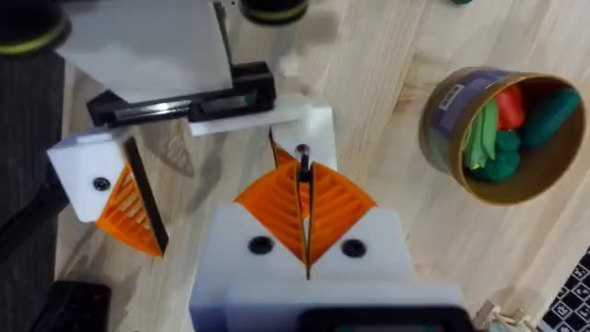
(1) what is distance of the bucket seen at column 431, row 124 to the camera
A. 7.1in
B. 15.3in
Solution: B
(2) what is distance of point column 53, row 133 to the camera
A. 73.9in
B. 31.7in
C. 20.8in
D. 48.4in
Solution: D
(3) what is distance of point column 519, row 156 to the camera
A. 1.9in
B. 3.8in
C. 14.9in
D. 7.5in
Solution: C
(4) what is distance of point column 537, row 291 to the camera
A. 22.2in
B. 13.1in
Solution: A
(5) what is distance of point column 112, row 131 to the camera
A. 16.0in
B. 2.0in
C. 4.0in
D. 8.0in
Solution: D
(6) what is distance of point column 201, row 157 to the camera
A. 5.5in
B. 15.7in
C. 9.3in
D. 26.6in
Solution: B
